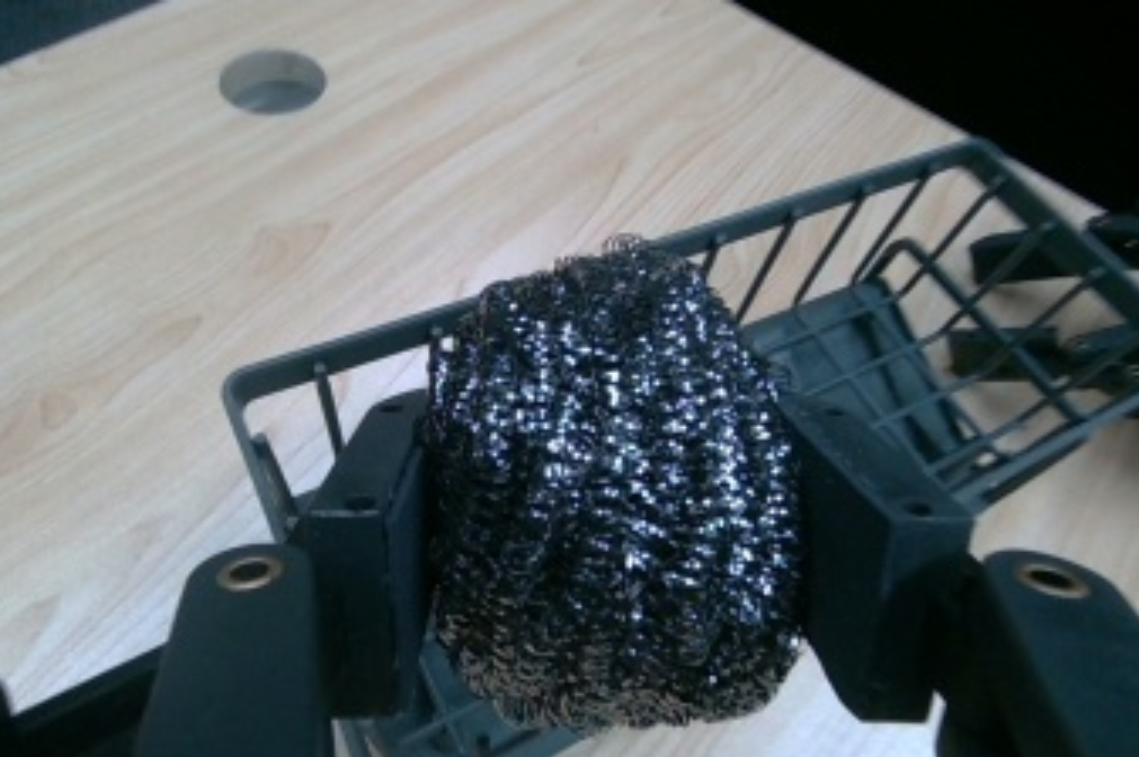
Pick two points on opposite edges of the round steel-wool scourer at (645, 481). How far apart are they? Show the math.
Actual size: about 4.2 cm
Endpoints: (436, 490), (794, 476)
Apparent size = sqrt((794 - 436)^2 + (490 - 476)^2) = 358 px
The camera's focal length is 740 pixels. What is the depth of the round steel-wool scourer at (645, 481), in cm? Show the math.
Depth = focal length * actual size / apparent size = 740 * 4.2 / 358 = 8.7 cm
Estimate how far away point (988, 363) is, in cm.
26.3
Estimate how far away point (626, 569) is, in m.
0.079
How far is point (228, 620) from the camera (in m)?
0.063
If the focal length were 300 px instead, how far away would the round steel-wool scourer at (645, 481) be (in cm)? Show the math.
Depth = focal length * actual size / apparent size = 300 * 4.2 / 358 = 3.5 cm
